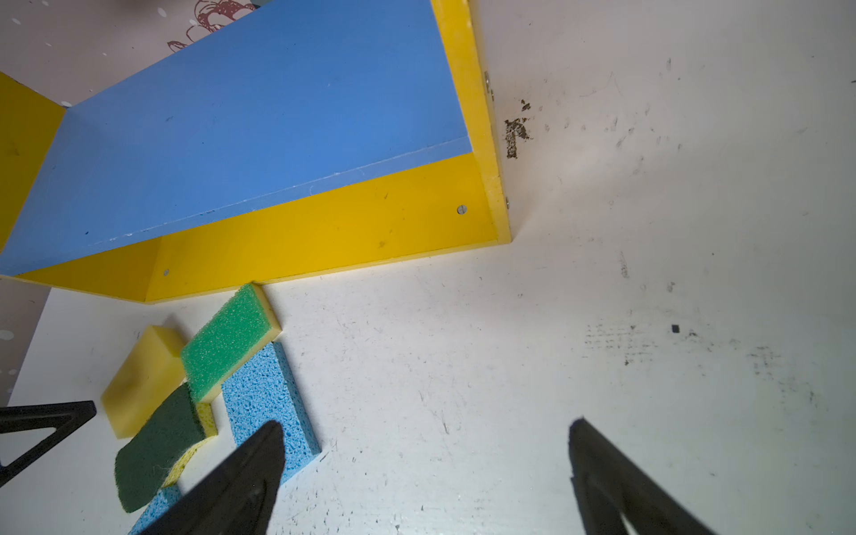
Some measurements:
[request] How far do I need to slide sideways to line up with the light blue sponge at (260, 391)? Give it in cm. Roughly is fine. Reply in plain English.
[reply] I need to move sideways to line up with the light blue sponge at (260, 391), and the move is 17 cm to the left.
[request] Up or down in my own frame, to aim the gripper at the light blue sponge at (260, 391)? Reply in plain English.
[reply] For pointing at the light blue sponge at (260, 391), the required vertical shift in gripper coordinates is down.
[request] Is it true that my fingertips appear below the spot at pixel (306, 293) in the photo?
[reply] Yes.
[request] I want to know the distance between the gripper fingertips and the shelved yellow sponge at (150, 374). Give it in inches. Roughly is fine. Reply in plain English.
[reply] Distance from the claw tips to the shelved yellow sponge at (150, 374) is estimated at 17 in.
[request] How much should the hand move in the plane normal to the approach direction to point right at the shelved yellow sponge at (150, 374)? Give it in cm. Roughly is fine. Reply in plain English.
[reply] To center the shelved yellow sponge at (150, 374) on the tool axis, the gripper moves 33 cm to the left and 18 cm down.
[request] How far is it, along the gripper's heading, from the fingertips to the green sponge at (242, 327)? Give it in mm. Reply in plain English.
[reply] Along the tool axis, the green sponge at (242, 327) sits beyond the tool tip by 210 mm.
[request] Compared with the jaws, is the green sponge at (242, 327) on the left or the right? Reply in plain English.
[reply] The green sponge at (242, 327) is positioned to the gripper's left.
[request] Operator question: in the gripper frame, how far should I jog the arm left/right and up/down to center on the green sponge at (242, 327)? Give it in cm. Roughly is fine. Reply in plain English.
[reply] To line the gripper up with the green sponge at (242, 327) in its own frame, it should move 20 cm to the left and 12 cm down.
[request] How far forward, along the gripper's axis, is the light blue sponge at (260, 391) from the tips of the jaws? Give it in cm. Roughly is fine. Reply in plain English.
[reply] In the gripper's forward direction, the gap from the tips to the light blue sponge at (260, 391) measures 16 cm.
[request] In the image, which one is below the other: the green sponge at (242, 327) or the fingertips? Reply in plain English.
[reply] The fingertips appear below the green sponge at (242, 327) in the image.
